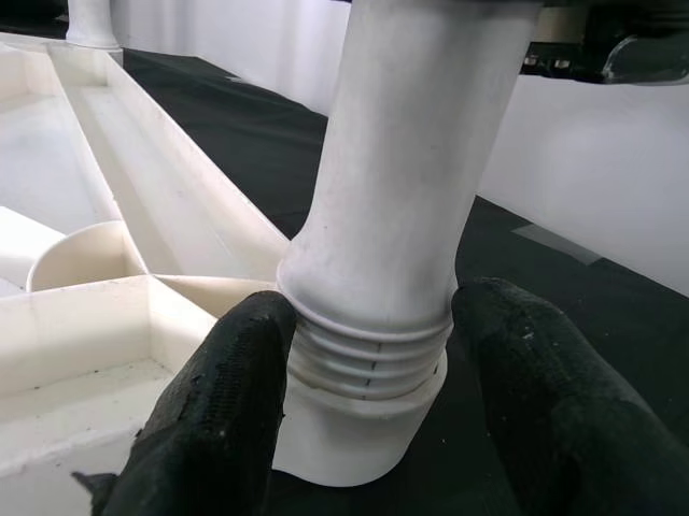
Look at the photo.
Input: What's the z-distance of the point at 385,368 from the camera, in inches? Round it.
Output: 4
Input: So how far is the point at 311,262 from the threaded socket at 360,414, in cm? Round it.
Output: 4
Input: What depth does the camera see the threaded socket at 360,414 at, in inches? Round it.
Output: 4
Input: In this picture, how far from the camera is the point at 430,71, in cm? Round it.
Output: 8
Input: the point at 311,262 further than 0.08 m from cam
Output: yes
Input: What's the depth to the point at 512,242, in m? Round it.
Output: 0.38
